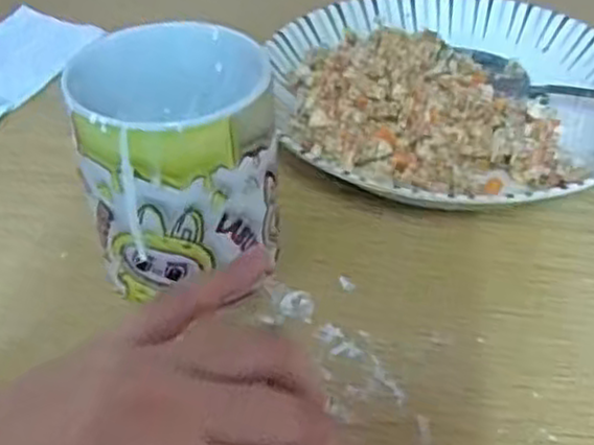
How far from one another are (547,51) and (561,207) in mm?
129

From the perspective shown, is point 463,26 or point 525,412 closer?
point 525,412

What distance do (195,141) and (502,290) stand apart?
0.495ft

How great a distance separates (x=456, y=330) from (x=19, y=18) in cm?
36.9

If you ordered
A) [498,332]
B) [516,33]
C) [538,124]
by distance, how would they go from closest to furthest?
[498,332] → [538,124] → [516,33]

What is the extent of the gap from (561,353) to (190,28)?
0.203 meters

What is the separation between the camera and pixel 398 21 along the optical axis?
489 mm

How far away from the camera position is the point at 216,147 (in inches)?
11.12

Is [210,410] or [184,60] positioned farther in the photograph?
[184,60]

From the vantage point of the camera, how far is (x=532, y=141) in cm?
39.1

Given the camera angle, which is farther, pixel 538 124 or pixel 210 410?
pixel 538 124

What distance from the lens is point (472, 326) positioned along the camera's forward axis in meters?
0.320

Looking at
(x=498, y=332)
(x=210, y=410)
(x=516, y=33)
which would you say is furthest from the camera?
(x=516, y=33)

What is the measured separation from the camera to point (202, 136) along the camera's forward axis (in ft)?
0.909

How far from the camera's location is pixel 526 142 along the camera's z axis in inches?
15.36

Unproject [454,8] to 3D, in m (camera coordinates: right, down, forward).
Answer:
(0.101, -0.138, 0.488)

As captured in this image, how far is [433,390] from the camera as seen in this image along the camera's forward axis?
0.971ft

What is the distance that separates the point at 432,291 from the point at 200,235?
0.106 m

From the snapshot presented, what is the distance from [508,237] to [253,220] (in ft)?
0.413

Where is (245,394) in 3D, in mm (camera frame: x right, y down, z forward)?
(-14, 46, 208)

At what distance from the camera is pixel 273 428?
0.207 m

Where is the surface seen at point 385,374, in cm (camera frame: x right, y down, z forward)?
(3.5, 6.0, 30.3)

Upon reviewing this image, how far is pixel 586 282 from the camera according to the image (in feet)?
1.107
